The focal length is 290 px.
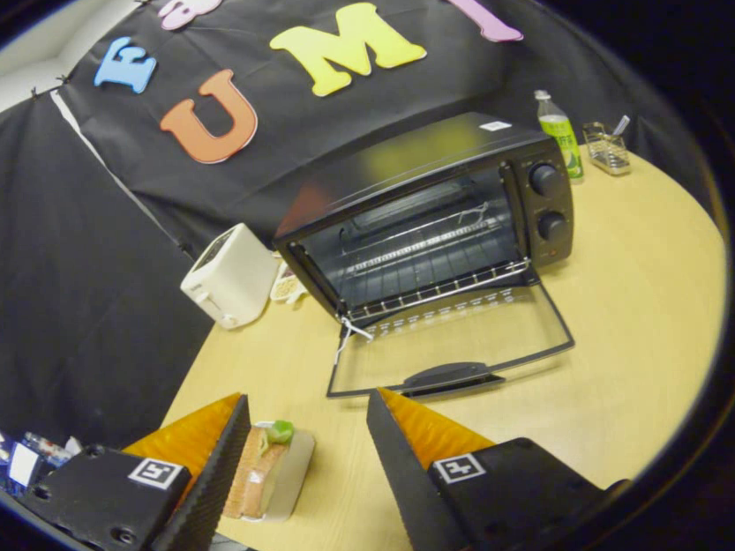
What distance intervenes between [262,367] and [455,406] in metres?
0.318

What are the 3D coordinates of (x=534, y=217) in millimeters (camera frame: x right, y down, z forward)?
(178, -70, 261)

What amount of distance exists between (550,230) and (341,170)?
1.018 ft

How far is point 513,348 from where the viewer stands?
0.907ft

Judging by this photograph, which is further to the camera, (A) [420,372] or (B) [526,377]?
(A) [420,372]

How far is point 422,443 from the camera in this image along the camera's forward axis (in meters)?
0.087

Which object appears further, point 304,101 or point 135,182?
point 135,182

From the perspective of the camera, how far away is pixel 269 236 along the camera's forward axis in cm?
84.6

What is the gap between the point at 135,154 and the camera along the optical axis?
66.5 centimetres

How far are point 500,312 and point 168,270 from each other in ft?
3.295

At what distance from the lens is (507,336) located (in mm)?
292

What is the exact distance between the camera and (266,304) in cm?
58.3

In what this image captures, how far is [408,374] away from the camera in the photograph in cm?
31.1

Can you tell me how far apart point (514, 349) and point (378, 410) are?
215 millimetres

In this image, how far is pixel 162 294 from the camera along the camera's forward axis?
80.6cm

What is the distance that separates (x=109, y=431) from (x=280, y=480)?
0.841m

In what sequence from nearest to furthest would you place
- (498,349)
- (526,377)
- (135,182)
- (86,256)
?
(526,377) < (498,349) < (86,256) < (135,182)

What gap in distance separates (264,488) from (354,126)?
80.9 cm

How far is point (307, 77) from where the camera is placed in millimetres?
576

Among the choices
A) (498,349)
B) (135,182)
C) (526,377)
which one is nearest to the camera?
(526,377)

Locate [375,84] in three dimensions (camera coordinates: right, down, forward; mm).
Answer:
(54, -557, 581)

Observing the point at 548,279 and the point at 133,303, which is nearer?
the point at 548,279

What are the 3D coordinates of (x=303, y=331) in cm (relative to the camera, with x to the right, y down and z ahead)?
(-10.3, 10.6, 46.1)
